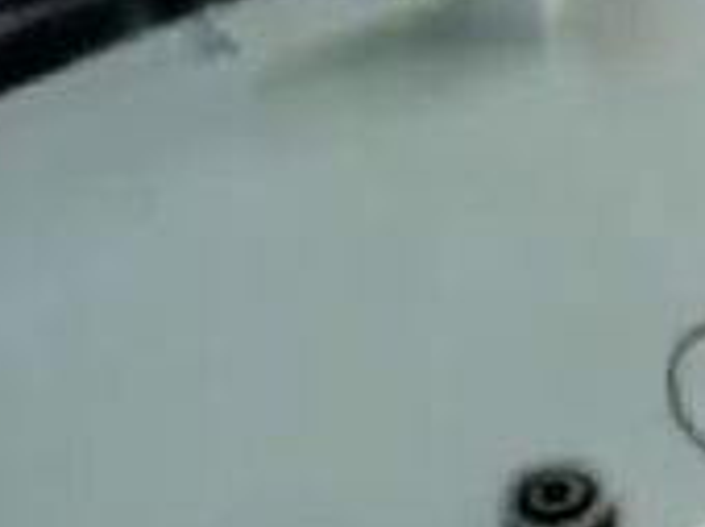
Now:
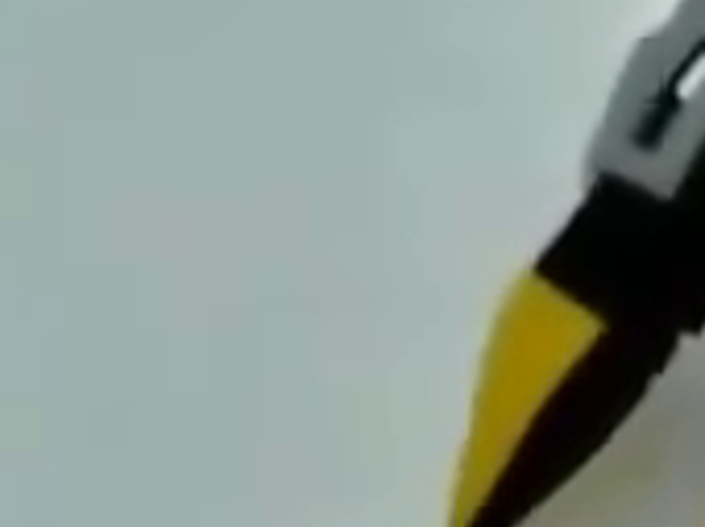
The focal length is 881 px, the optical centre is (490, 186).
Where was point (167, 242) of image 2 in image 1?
[431, 338]
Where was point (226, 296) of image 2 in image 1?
[461, 365]
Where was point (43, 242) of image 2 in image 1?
[361, 334]
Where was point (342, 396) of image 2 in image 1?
[512, 412]
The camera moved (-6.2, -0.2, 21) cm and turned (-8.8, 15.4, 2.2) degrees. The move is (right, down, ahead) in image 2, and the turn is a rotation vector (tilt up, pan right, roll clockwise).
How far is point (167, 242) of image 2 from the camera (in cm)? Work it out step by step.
Same point in image 1: (431, 338)
Lens distortion: too large to triangulate
Depth ≈ 23.2 cm
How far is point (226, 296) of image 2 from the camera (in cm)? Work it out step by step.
Same point in image 1: (461, 365)
Lens distortion: too large to triangulate
Depth ≈ 21.4 cm
